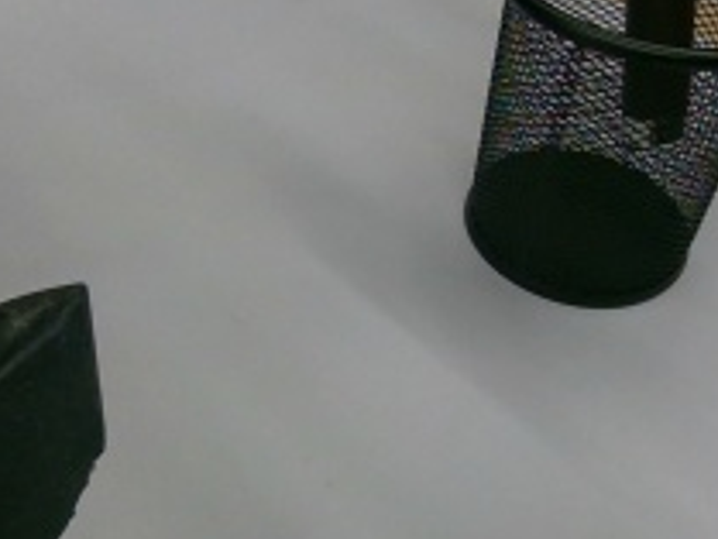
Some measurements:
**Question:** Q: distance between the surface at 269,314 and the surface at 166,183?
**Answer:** around 7.9 centimetres

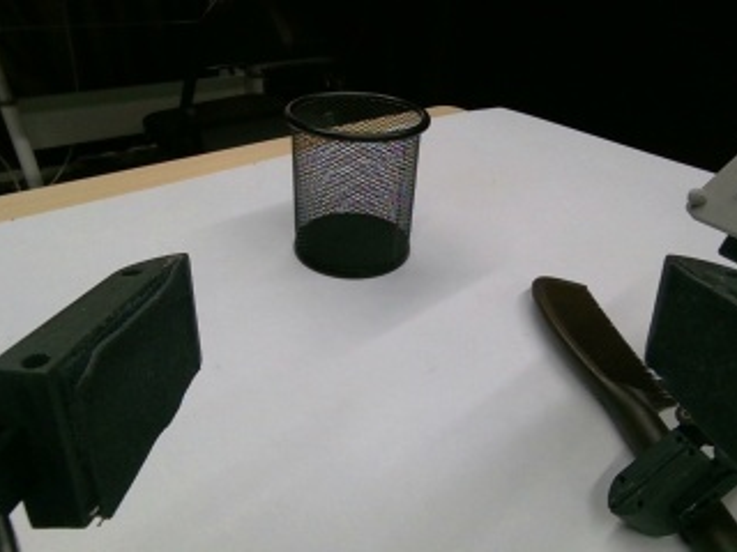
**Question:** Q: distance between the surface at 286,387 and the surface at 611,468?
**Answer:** around 15.7 centimetres

